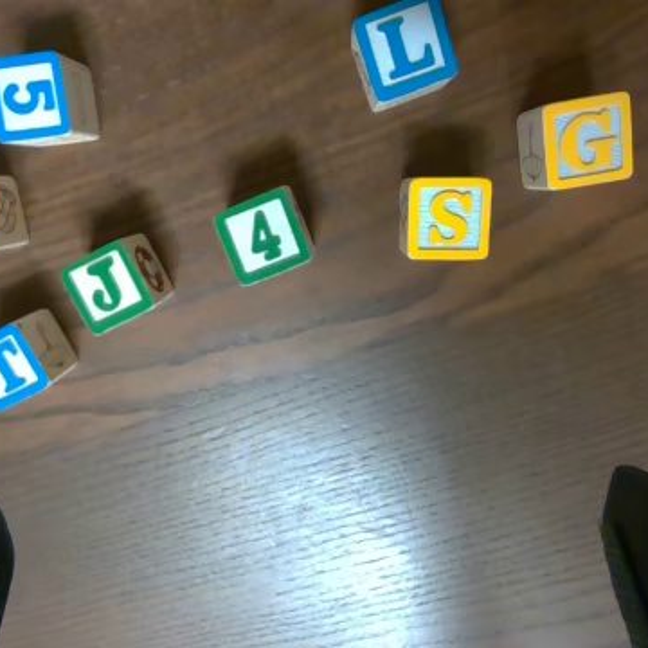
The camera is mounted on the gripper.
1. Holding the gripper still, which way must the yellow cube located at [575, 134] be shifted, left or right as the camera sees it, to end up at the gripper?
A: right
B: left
B
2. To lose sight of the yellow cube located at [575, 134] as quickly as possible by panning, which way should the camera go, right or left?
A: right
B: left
B
